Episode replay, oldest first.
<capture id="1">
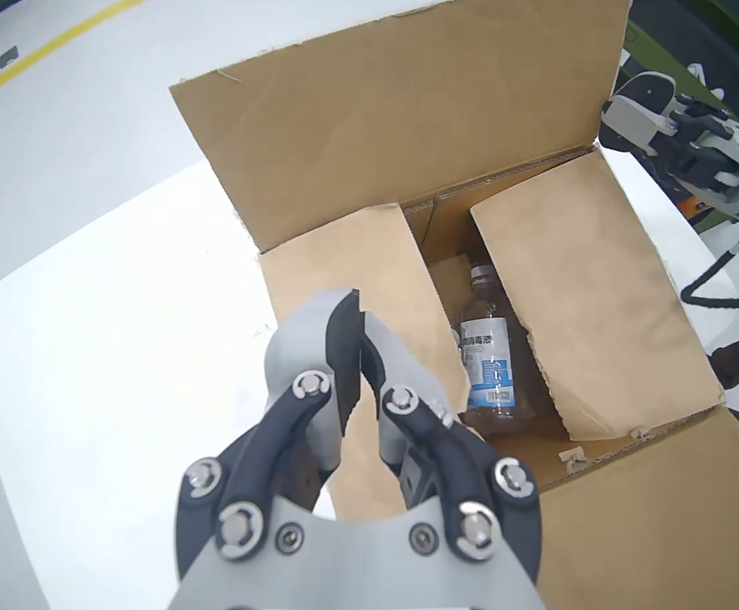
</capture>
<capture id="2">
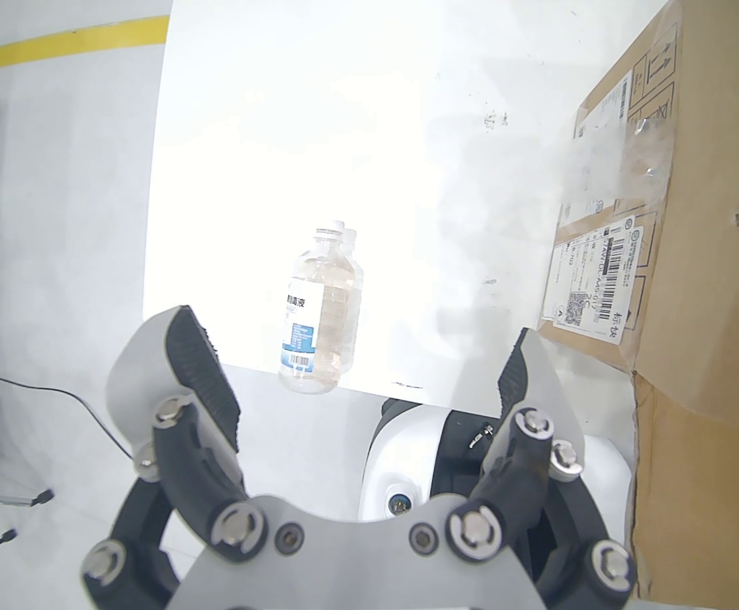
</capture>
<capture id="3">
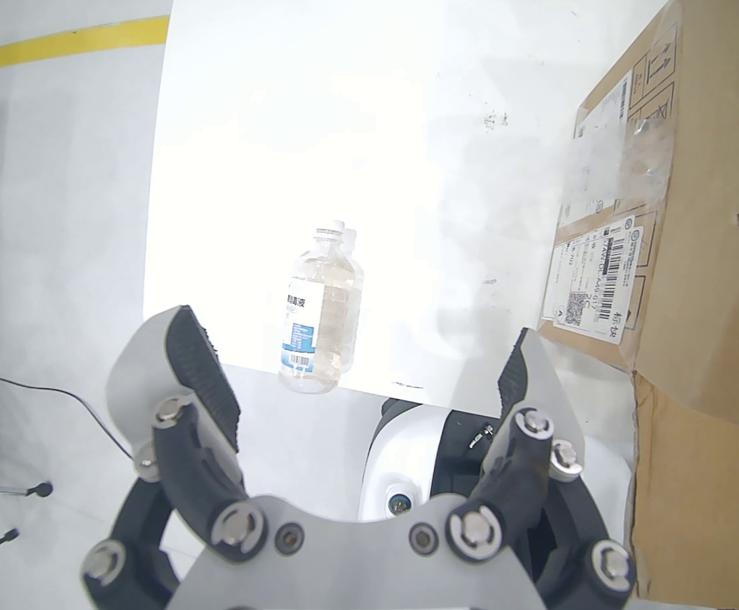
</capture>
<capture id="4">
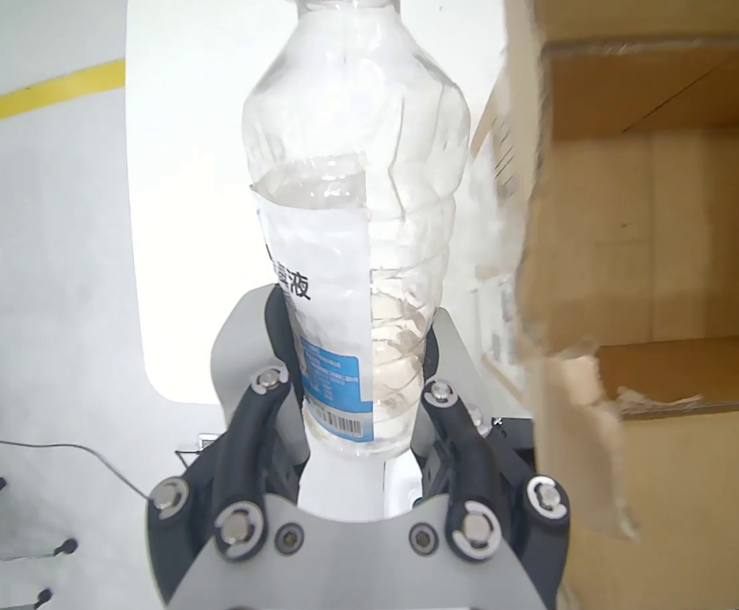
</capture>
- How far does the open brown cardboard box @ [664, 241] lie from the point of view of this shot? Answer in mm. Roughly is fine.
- 288 mm
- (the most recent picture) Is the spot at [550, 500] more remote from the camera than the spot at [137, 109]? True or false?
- False
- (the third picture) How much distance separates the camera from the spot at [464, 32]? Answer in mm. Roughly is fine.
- 330 mm
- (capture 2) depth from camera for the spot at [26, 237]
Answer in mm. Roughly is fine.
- 1135 mm
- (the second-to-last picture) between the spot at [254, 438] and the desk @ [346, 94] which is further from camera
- The spot at [254, 438]
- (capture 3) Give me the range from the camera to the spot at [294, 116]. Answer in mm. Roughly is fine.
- 363 mm
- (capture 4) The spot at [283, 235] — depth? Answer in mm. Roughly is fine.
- 84 mm
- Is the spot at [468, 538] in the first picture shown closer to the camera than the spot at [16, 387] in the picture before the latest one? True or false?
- True
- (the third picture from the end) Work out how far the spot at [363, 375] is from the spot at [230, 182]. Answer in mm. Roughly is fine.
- 282 mm
